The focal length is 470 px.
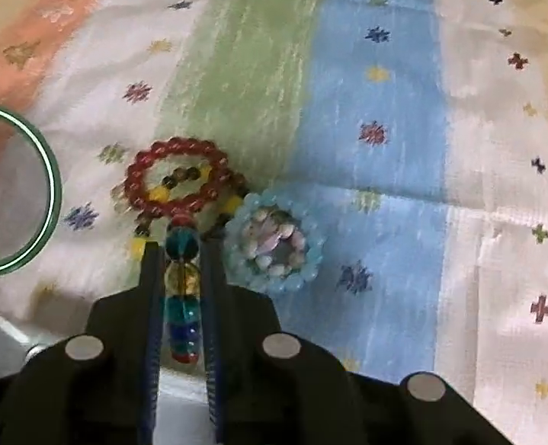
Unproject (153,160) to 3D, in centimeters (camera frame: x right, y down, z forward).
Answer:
(-8.8, -4.5, 33.3)

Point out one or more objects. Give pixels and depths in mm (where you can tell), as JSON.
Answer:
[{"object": "multicolour bead bracelet", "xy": [185, 243]}, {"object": "striped cloth", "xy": [414, 110], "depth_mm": 361}, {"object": "pale blue bracelet", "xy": [246, 220]}, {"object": "red bead bracelet", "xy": [139, 171]}]

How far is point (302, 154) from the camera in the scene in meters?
0.341

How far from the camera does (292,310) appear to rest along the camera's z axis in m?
0.290

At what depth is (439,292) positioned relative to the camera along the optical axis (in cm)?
29.6

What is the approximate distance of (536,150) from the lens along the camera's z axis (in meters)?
0.347

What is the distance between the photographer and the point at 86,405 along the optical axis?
0.236ft

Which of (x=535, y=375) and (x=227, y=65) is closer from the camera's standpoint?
(x=535, y=375)

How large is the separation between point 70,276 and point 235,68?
0.215 m

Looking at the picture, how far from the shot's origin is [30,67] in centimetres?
37.0

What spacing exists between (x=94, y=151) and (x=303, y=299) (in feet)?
0.622

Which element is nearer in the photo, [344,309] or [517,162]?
[344,309]

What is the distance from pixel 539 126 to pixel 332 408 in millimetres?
377

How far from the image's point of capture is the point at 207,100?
36.1 centimetres

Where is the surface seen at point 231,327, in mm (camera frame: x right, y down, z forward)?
(-8, 21, 94)

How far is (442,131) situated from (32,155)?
1.065 ft

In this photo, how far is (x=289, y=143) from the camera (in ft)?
1.131
